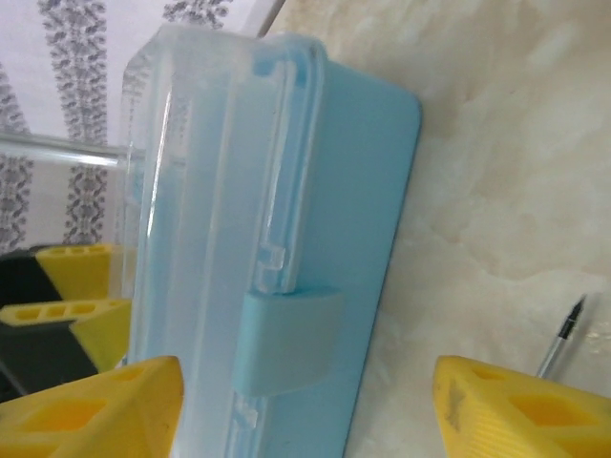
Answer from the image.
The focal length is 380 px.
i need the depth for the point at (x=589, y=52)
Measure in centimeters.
Maybe 12.3 cm.

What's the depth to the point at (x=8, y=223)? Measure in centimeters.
Depth: 72.4 cm.

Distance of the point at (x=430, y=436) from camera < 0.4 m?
Yes.

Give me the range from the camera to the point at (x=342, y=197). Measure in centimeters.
Depth: 17.2 cm.

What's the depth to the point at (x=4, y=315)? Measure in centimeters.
18.1 cm or so.

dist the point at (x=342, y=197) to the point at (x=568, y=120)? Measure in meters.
About 0.089 m.

